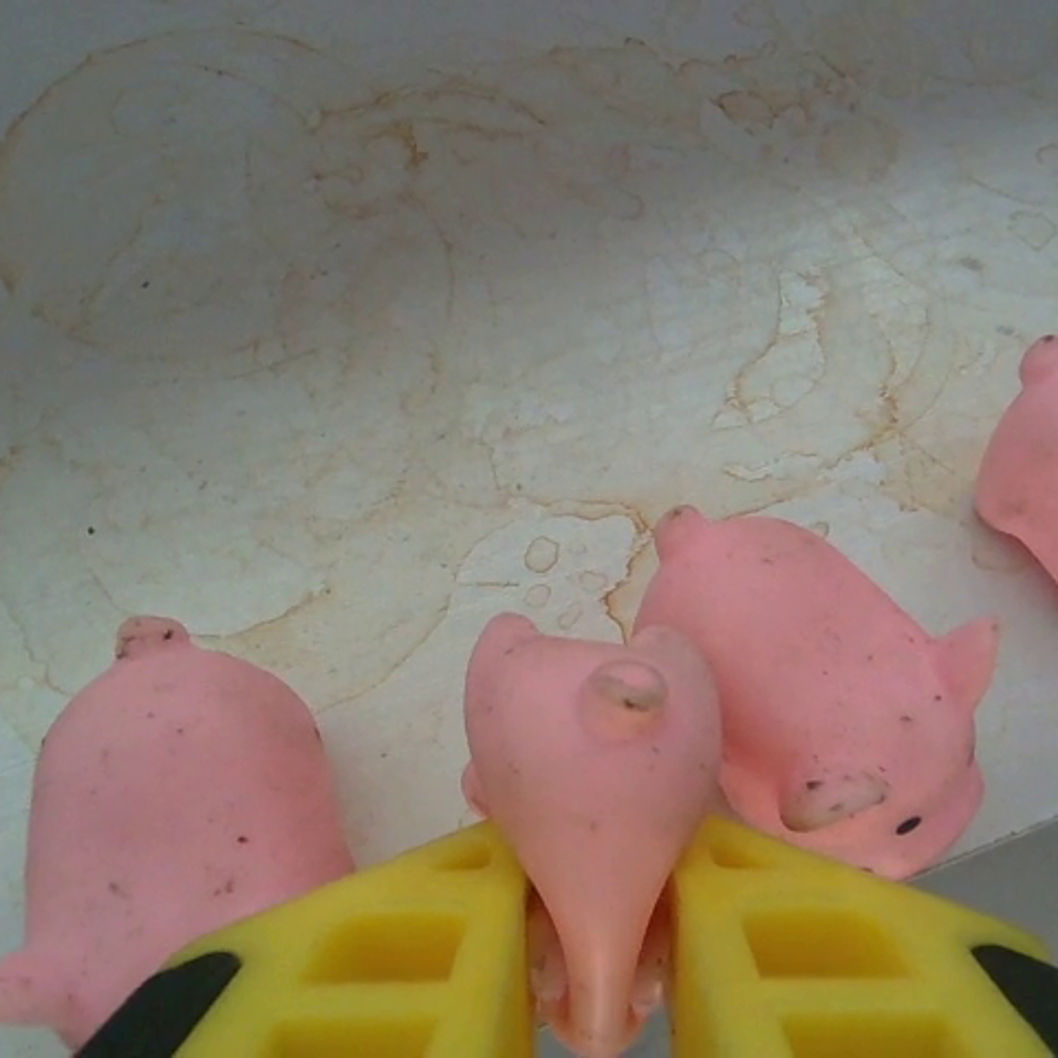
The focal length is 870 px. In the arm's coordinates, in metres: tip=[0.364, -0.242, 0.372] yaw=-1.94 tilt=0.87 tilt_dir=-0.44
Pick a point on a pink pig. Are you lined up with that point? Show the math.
Pink pig: at (589, 761)
Spot straight below the gripper: (600, 859)
Gap right in the image ≈ -0.003 m
Gap up in the image ≈ 0.007 m
Image right, in the arm's axes = (cos(yaw), sin(yaw)) = (cos(-1.94), sin(-1.94)) = (-0.361, -0.933)
Image up, in the arm's axes = (-sin(yaw), cos(yaw)) = (0.933, -0.361)
Move = gap right × image right + gap up × image up = -0.003 × (-0.361, -0.933) + 0.007 × (0.933, -0.361) = (0.008, 0.000) m
New position = tip + move = (0.364, -0.242) + (0.008, 0.000) = (0.372, -0.242) m
Length of the move = √(0.008² + 0.000²) = 0.008 m
Lined up (within 0.02 m)? 0.008 < 0.02, so yes
